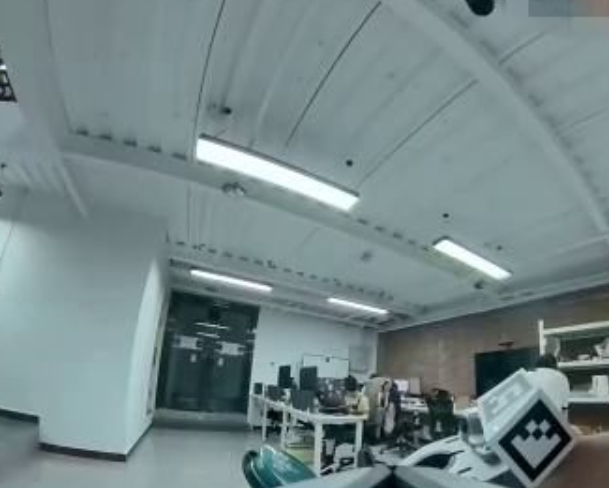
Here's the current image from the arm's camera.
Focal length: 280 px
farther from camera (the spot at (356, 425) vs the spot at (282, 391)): the spot at (282, 391)
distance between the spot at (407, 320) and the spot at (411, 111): 13 ft
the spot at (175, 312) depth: 17 ft
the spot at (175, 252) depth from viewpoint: 14 ft
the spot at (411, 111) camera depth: 6 ft
